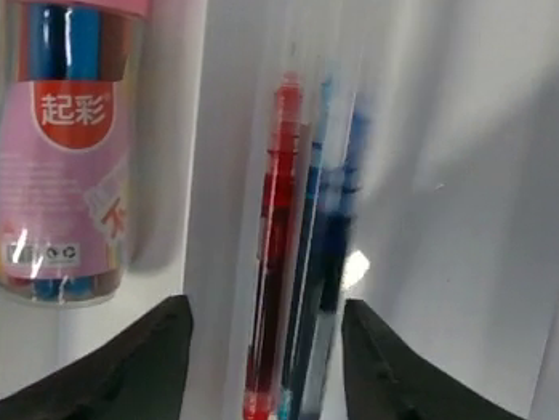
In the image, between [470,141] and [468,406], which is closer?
[468,406]

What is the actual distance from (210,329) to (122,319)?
0.157 feet

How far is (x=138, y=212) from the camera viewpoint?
22.7cm

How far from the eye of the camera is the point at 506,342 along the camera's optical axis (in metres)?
0.176

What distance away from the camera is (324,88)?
0.189 meters

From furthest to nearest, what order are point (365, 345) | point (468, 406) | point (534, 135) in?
1. point (534, 135)
2. point (365, 345)
3. point (468, 406)

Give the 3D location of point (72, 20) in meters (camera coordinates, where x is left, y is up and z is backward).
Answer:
(0.060, 0.055, -0.186)

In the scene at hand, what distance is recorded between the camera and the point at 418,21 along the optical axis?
0.175m

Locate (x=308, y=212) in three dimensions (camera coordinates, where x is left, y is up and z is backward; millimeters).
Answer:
(-9, -1, -188)

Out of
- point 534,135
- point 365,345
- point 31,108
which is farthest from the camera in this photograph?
point 31,108

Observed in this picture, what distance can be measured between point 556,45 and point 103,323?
0.185 meters

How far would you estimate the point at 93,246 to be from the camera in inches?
7.78

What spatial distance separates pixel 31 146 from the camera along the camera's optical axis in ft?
0.625

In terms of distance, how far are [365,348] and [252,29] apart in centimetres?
11.6

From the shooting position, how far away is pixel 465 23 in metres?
0.170

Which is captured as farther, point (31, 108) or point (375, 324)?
point (31, 108)

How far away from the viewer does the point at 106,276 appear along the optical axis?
204 mm

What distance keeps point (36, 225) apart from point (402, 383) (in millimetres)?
139

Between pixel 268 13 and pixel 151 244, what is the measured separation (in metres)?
0.091

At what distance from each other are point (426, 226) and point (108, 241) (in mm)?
100

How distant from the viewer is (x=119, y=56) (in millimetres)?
195

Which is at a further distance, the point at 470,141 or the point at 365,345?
the point at 470,141

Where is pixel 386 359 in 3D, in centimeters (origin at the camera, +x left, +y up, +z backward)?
(-1.8, -2.5, -10.2)
